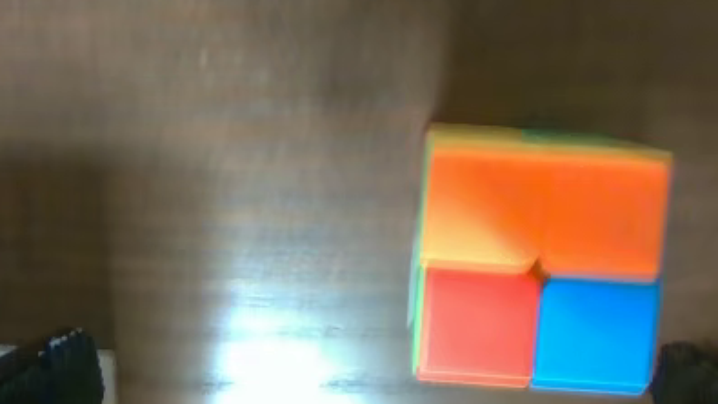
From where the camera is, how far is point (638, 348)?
12.3cm

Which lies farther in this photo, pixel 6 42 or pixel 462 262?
pixel 6 42

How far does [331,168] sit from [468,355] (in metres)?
0.070

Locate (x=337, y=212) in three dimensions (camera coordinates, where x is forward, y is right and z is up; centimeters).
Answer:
(17.6, -0.6, -0.3)

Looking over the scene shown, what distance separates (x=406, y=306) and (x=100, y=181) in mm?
100

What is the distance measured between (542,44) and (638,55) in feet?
0.088

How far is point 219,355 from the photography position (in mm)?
187

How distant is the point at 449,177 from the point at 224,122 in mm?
81

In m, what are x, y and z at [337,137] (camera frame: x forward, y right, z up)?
(0.172, -0.006, 0.019)

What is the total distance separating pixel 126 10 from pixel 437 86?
93mm

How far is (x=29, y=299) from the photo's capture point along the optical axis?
0.189 meters

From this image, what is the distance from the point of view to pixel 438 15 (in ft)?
0.533

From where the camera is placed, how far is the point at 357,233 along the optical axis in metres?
0.176

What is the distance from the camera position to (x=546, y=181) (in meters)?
0.118

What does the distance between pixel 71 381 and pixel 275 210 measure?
9.0cm

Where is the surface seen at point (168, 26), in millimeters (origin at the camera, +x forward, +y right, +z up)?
(170, -56, 51)

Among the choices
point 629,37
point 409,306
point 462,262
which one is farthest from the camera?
point 409,306

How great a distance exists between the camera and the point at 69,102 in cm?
17.7

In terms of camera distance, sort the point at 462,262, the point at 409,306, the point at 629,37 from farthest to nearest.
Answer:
1. the point at 409,306
2. the point at 629,37
3. the point at 462,262

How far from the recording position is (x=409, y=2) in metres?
0.163

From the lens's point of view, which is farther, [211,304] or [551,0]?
[211,304]

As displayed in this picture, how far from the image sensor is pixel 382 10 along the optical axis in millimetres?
164

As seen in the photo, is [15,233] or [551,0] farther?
[15,233]
